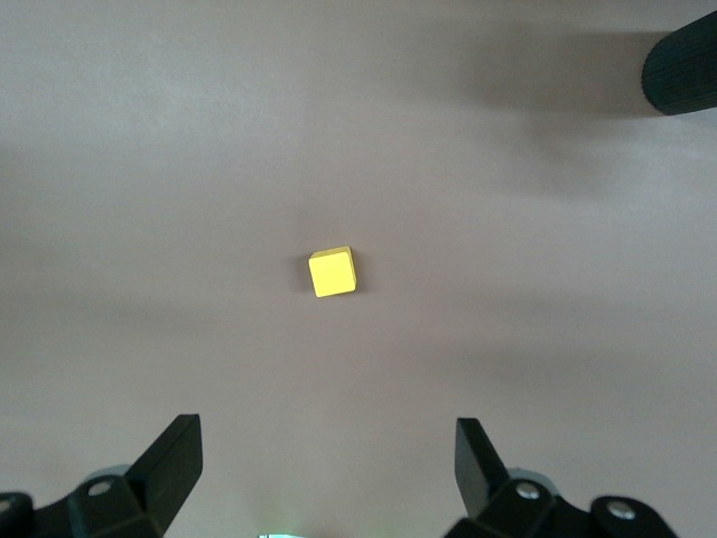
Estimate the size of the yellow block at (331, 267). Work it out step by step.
Physical size ~ 5.4 cm
Opposite edges: (328, 250), (337, 293)
Size in pixels = sqrt((337 - 328)**2 + (293 - 250)**2) = 44 px
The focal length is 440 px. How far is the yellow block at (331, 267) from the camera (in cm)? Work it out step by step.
Depth = focal length * physical size / size in pixels = 440 * 5.4 / 44 = 54.0 cm
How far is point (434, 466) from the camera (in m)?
0.641
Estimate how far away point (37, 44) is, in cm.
52.0
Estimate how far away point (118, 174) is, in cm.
55.3
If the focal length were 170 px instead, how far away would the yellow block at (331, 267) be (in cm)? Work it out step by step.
Depth = focal length * physical size / size in pixels = 170 * 5.4 / 44 = 20.9 cm
